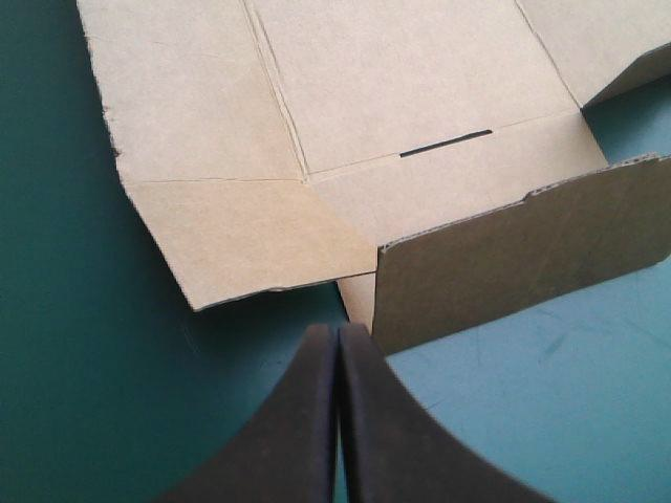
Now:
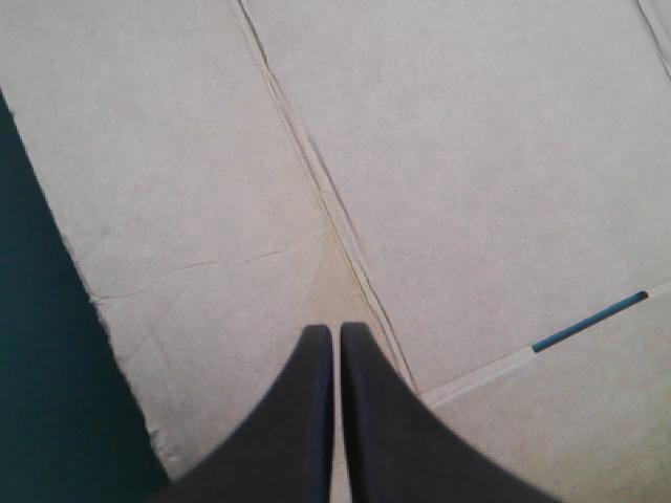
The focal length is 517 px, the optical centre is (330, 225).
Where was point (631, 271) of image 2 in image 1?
[480, 116]
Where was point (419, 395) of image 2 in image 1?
[310, 174]
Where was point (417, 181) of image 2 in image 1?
[328, 45]
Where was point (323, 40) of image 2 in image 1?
out of view
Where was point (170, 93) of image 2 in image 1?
out of view
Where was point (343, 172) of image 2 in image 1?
[276, 33]
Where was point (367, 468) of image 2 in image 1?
on the gripper
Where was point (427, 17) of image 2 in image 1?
out of view
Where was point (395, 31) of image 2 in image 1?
out of view
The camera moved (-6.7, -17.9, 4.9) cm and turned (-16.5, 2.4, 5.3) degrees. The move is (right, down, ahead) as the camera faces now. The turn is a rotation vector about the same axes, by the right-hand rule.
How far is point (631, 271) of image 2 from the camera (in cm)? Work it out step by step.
Match in image 1: (480, 116)
Lens distortion: small
Corrected for the turn = (480, 116) rotated by (16.5, -2.4, -5.3) degrees = (453, -67)
Disparity in y = -67 - 271 = -338 px
Pixels from centre = -67 - 225 = -292 px
Depth = (focal length × move down - pixels from centre × move ahead) / disparity = (517 × (-17.9) - (-292) × 4.9) / (-338) = (-9254.3 - (-1430.8)) / (-338) = -7823.5 / (-338) = 23.1 cm
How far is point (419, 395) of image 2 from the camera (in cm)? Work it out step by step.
Match in image 1: (310, 174)
Lens distortion: small
Corrected for the turn = (310, 174) rotated by (16.5, -2.4, -5.3) degrees = (274, 18)
Disparity in y = 18 - 395 = -377 px
Pixels from centre = 18 - 225 = -207 px
Depth = (focal length × move down - pixels from centre × move ahead) / disparity = (517 × (-17.9) - (-207) × 4.9) / (-377) = (-9254.3 - (-1014.3)) / (-377) = -8240 / (-377) = 21.9 cm
